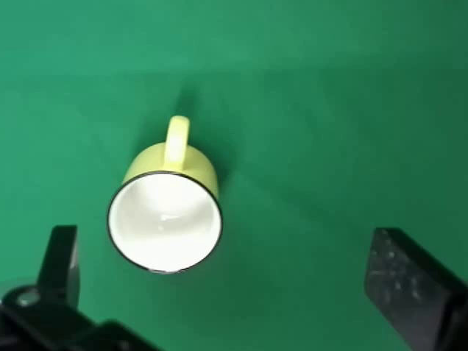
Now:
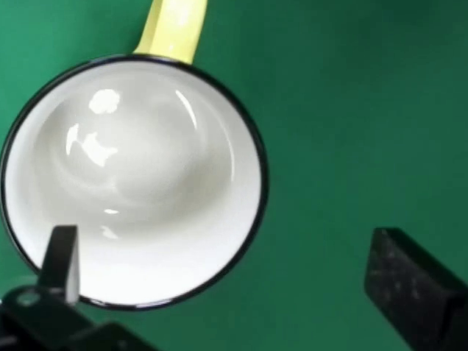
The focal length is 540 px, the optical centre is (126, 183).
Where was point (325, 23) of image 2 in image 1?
[265, 111]
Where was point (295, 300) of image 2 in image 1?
[277, 252]
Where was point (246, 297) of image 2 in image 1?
[249, 253]
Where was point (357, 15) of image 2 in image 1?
[282, 104]
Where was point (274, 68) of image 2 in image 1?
[242, 135]
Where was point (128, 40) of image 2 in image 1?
[162, 131]
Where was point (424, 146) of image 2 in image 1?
[335, 165]
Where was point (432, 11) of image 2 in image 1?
[325, 97]
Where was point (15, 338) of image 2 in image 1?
on the gripper
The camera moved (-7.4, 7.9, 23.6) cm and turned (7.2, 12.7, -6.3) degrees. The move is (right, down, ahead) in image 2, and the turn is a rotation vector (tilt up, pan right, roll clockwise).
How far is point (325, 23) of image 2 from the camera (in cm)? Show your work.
Same point in image 1: (265, 111)
Lens distortion: small
Corrected for the turn = (265, 111) rotated by (-7.2, -12.7, 6.3) degrees = (145, 189)
Parallax in x = 145 − 325 = -180 px
Pixels from centre = 145 − 126 = 19 px
Depth = (focal length × move right − pixels from centre × move ahead) / parallax = (540 × (-7.4) − 19 × 23.6) / (-180) = (-3996 − 448.4) / (-180) = -4444.4 / (-180) = 24.7 cm
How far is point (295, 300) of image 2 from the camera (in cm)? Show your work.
Same point in image 1: (277, 252)
Lens distortion: small
Corrected for the turn = (277, 252) rotated by (-7.2, -12.7, 6.3) degrees = (144, 329)
Parallax in x = 144 − 295 = -151 px
Pixels from centre = 144 − 126 = 18 px
Depth = (focal length × move right − pixels from centre × move ahead) / parallax = (540 × (-7.4) − 18 × 23.6) / (-151) = (-3996 − 424.8) / (-151) = -4420.8 / (-151) = 29.3 cm
